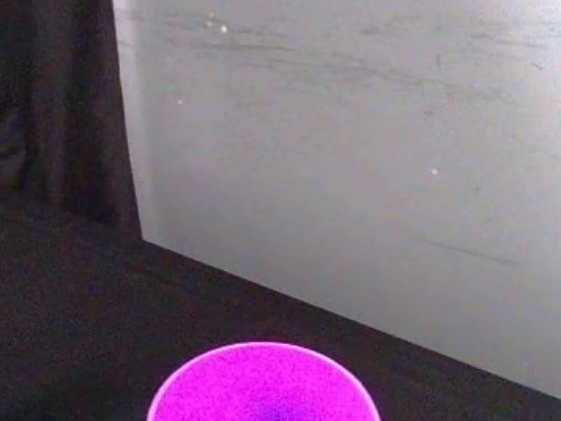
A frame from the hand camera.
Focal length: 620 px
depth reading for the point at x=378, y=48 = 0.751 m
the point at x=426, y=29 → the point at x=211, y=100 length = 0.330 m
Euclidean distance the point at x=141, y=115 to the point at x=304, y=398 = 0.904 m
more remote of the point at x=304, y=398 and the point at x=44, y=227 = the point at x=44, y=227
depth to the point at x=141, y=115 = 1.008 m
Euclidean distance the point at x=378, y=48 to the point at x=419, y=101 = 0.080 m
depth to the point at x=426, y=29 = 0.714 m
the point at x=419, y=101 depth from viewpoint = 0.741 m
